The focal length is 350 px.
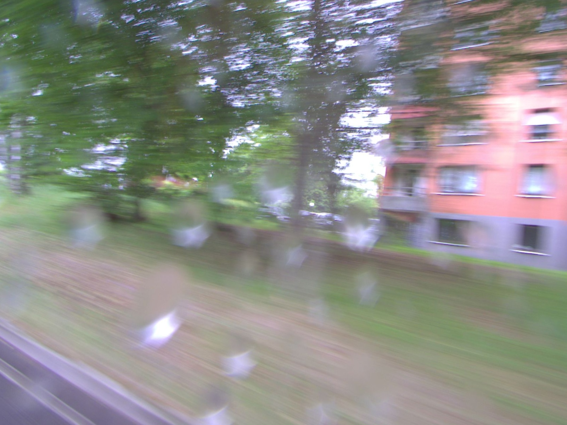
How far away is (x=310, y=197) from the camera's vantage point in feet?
12.4

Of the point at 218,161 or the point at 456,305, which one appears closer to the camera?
the point at 456,305

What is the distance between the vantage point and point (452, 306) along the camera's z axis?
451 centimetres

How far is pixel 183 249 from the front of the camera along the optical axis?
22.4ft

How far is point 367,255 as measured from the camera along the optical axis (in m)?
7.78

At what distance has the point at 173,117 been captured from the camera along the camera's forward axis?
594cm

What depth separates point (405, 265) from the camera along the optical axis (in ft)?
22.6

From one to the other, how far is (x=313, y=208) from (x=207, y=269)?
2486 mm

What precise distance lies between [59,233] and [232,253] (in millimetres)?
4109

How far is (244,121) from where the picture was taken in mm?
4413

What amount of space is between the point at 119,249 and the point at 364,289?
4.75 metres

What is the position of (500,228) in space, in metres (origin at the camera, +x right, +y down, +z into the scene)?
(10.97, 0.79, 17.28)

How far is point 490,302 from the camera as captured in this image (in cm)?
479

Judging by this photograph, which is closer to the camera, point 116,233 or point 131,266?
point 131,266

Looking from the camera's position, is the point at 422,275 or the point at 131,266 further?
the point at 422,275

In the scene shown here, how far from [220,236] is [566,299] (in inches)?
271

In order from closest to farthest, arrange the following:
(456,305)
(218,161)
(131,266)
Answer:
1. (456,305)
2. (218,161)
3. (131,266)

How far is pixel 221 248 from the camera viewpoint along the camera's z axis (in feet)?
24.6

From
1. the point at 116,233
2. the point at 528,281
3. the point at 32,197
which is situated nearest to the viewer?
the point at 528,281

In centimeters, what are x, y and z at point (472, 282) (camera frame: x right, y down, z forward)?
(322, 115, 581)

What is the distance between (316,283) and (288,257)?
1677mm

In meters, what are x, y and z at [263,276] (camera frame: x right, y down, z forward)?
(-0.32, 0.97, 5.49)

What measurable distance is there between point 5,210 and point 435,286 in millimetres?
12577
